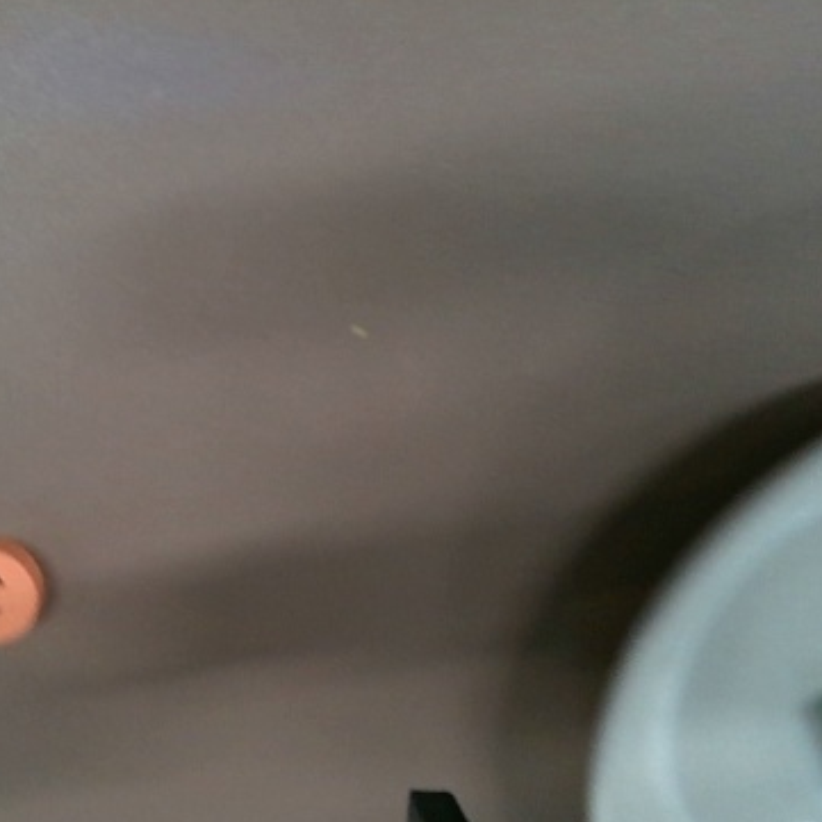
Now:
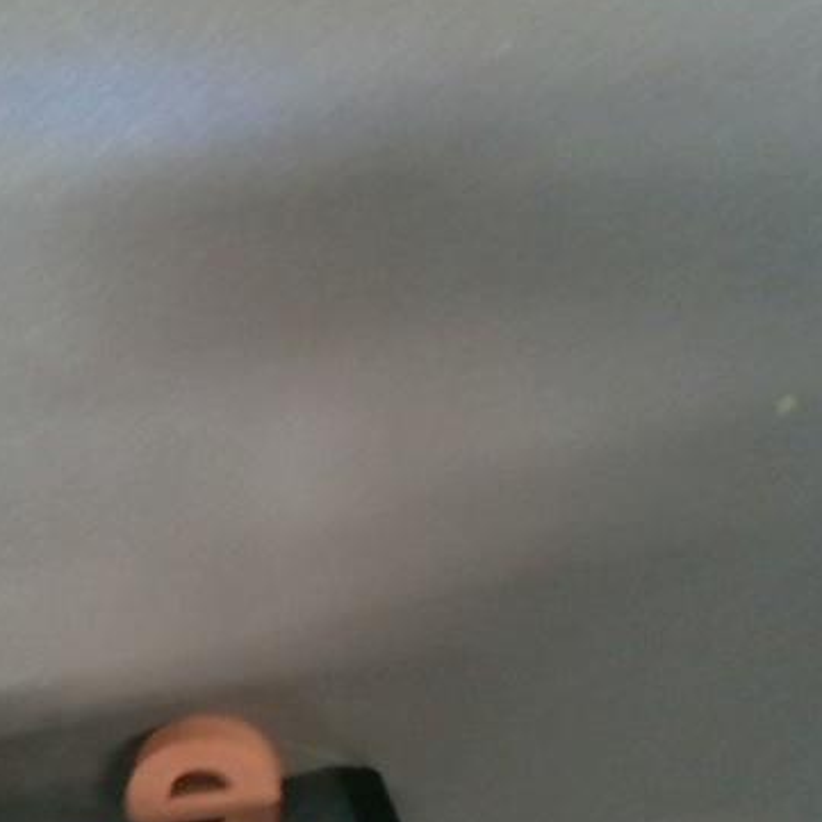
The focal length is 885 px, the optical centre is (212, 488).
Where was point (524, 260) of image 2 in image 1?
[182, 227]
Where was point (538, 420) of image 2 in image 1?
[199, 334]
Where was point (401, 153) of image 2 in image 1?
[98, 155]
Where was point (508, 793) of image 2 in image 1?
[201, 597]
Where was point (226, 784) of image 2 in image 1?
out of view
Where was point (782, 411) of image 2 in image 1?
[357, 332]
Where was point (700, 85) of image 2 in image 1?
[285, 117]
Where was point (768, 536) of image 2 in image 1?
[357, 417]
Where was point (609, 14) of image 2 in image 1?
[224, 70]
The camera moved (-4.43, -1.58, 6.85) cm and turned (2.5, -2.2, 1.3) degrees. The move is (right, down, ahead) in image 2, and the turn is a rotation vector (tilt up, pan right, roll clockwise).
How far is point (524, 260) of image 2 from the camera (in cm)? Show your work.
In image 1: (182, 227)
Lens distortion: small
Corrected for the turn = (182, 227) rotated by (-2.5, 2.2, -1.3) degrees = (211, 269)
Disparity in x = 211 − 524 = -313 px
Pixels from centre = 211 − 212 = -1 px
Depth = (focal length × move right − pixels from centre × move ahead) ÷ disparity = (885 × (-4.43) − (-1) × 6.85) ÷ (-313) = (-3920.55 − (-6.85)) ÷ (-313) = -3913.7 ÷ (-313) = 12.5 cm
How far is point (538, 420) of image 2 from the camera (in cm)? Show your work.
In image 1: (199, 334)
Lens distortion: small
Corrected for the turn = (199, 334) rotated by (-2.5, 2.2, -1.3) degrees = (230, 373)
Disparity in x = 230 − 538 = -308 px
Pixels from centre = 230 − 212 = 18 px
Depth = (focal length × move right − pixels from centre × move ahead) ÷ disparity = (885 × (-4.43) − 18 × 6.85) ÷ (-308) = (-3920.55 − 123.3) ÷ (-308) = -4043.85 ÷ (-308) = 13.1 cm
